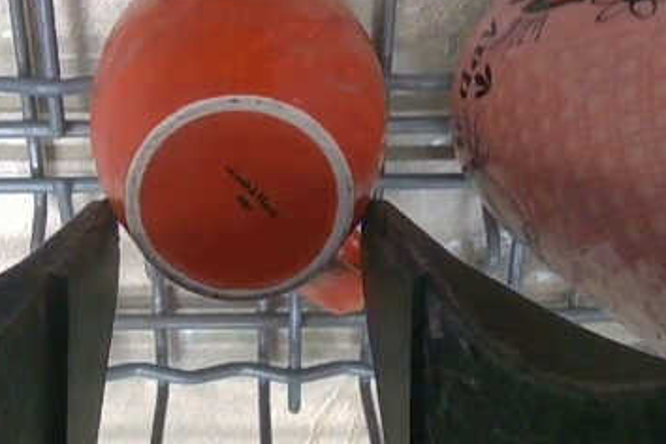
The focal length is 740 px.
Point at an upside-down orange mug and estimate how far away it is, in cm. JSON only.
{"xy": [237, 119], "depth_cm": 12.2}
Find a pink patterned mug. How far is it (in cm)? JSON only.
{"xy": [648, 149], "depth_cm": 10.8}
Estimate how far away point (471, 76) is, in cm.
15.8
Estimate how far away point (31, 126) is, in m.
0.184
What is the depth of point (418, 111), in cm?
18.5
